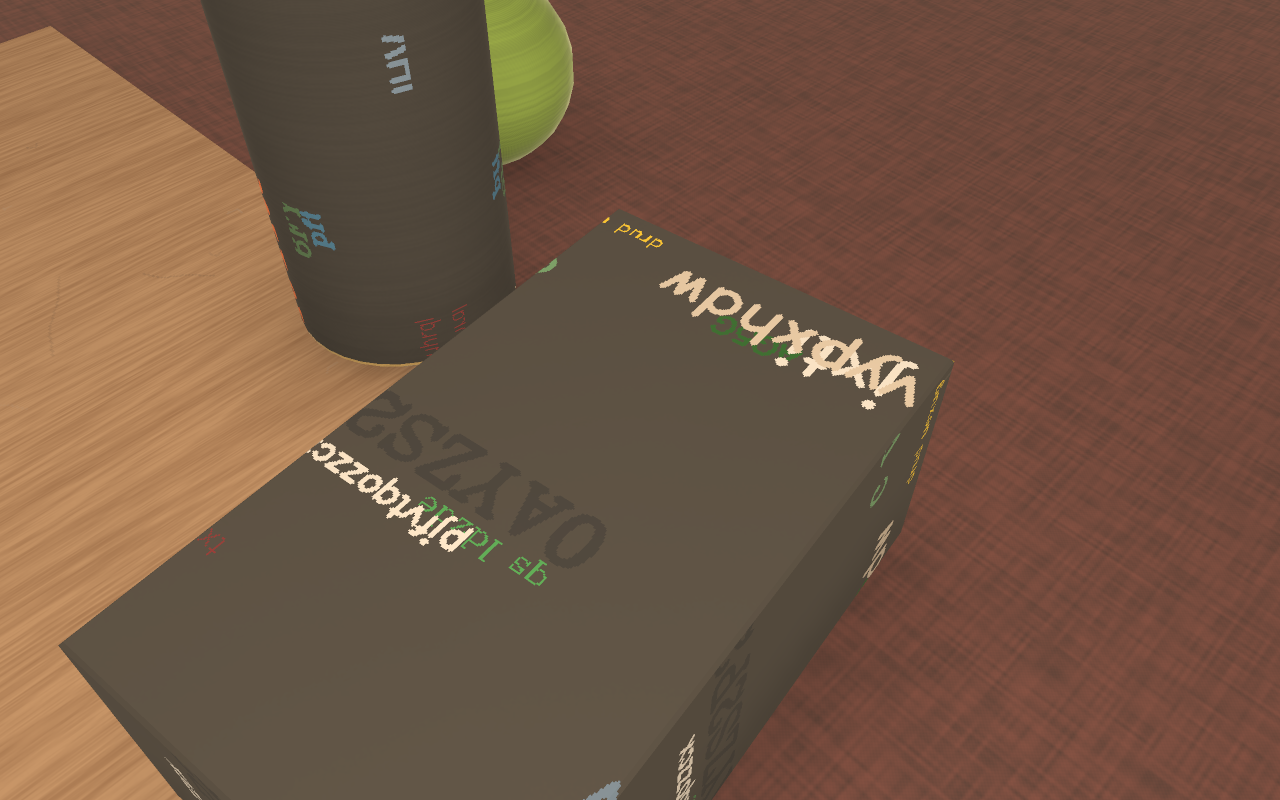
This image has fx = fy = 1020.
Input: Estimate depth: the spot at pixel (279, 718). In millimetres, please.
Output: Approximately 159 mm.
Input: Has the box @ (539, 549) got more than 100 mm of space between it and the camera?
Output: Yes.
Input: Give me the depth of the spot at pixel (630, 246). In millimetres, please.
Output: Approximately 241 mm.
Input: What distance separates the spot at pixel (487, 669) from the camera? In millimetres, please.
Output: Approximately 165 mm.
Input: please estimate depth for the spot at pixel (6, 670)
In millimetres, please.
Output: Approximately 233 mm.
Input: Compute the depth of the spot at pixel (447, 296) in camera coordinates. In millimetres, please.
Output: Approximately 284 mm.
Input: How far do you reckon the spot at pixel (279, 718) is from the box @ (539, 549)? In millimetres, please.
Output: Approximately 50 mm.
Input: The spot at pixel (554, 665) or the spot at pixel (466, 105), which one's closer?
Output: The spot at pixel (554, 665).
